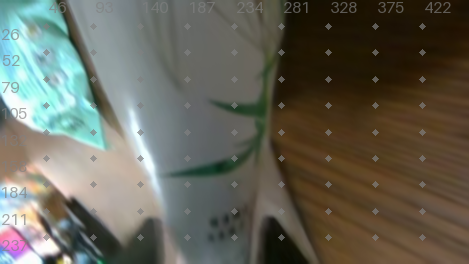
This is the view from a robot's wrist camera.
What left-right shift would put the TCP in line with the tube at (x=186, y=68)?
Left: 3 millimeters
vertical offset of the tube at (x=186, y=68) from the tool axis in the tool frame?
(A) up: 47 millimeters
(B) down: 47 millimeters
(A)
